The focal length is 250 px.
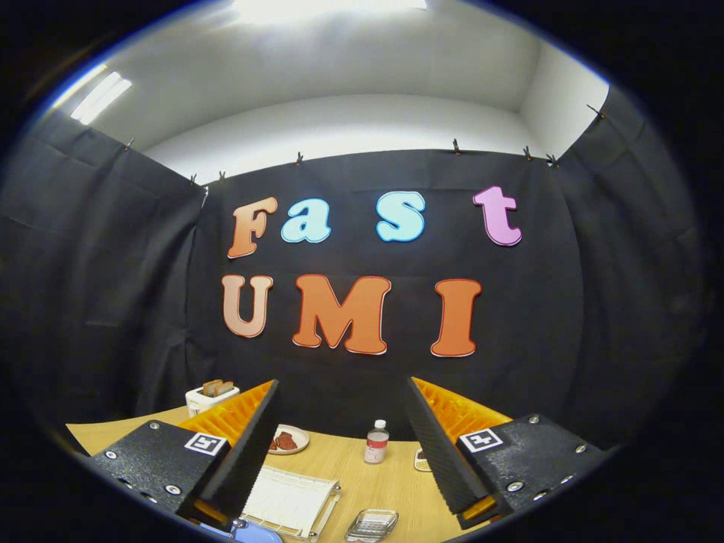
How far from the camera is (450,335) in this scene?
0.737 metres

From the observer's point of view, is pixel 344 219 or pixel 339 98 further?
pixel 339 98

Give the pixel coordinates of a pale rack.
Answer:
[291, 502]

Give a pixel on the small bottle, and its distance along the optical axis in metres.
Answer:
[376,443], 0.481 metres

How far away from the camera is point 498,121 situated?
118.8 centimetres

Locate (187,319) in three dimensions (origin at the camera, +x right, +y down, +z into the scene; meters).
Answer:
(-0.851, 0.264, 0.970)

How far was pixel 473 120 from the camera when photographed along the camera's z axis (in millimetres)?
1203

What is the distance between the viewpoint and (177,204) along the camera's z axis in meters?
1.017

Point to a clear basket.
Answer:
(372, 526)

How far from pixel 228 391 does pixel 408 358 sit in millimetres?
615

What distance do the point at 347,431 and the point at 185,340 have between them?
0.860 meters

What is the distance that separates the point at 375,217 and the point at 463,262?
1.233ft

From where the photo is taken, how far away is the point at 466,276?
2.579 ft

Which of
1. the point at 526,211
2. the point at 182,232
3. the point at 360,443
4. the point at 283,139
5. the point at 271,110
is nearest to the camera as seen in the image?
the point at 360,443

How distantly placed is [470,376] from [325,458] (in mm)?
536

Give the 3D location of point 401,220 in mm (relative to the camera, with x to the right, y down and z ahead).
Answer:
(150, -218, 899)

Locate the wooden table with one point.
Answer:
[372, 482]

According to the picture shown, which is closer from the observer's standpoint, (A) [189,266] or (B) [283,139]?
(A) [189,266]

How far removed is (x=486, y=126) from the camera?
1172 millimetres

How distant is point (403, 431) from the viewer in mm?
660

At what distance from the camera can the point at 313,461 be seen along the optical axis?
1.575 feet
